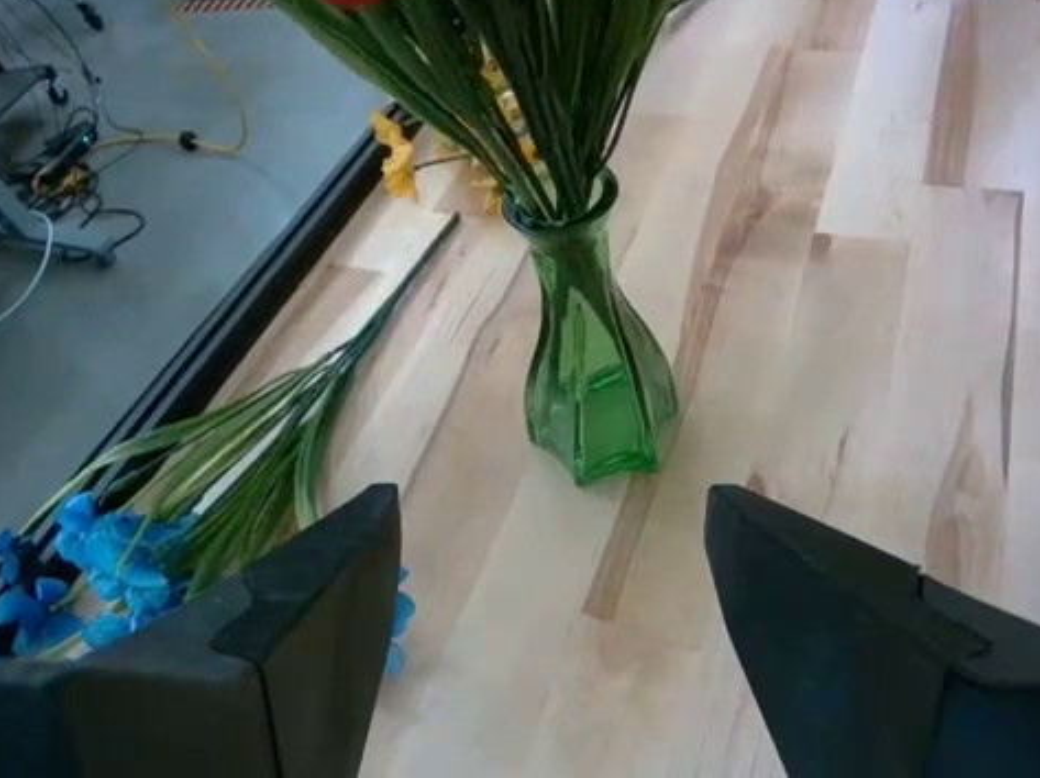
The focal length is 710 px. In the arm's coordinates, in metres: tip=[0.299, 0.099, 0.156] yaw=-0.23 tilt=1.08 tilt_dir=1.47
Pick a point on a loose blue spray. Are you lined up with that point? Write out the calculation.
Loose blue spray: pixel (168, 537)
Going straight down, the gripper lands at: (639, 775)
Error right in the image ≈ -0.179 m
Error up in the image ≈ 0.090 m
Image right, in the arm's axes = (cos(yaw), sin(yaw)) = (cos(-0.23), sin(-0.23)) = (0.974, -0.228)
Image up, in the arm's axes = (-sin(yaw), cos(yaw)) = (0.228, 0.974)
Move = error right × image right + error up × image up = -0.179 × (0.974, -0.228) + 0.090 × (0.228, 0.974) = (-0.154, 0.128) m
Goal = tip + move = (0.299, 0.099) + (-0.154, 0.128) = (0.145, 0.227) m
Distance to move = √((-0.154)² + 0.128²) = 0.200 m
Lined up (within 0.02 m)? 0.200 ≥ 0.02, so no
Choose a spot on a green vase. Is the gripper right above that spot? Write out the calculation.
Green vase: pixel (592, 361)
Going straight down, the gripper lands at: (639, 775)
Error right in the image ≈ 0.004 m
Error up in the image ≈ 0.124 m
Image right, in the arm's axes = (cos(yaw), sin(yaw)) = (cos(-0.23), sin(-0.23)) = (0.974, -0.228)
Image up, in the arm's axes = (-sin(yaw), cos(yaw)) = (0.228, 0.974)
Move = error right × image right + error up × image up = 0.004 × (0.974, -0.228) + 0.124 × (0.228, 0.974) = (0.032, 0.120) m
Goal = tip + move = (0.299, 0.099) + (0.032, 0.120) = (0.331, 0.219) m
Distance to move = √(0.032² + 0.120²) = 0.124 m
Lined up (within 0.02 m)? 0.124 ≥ 0.02, so no
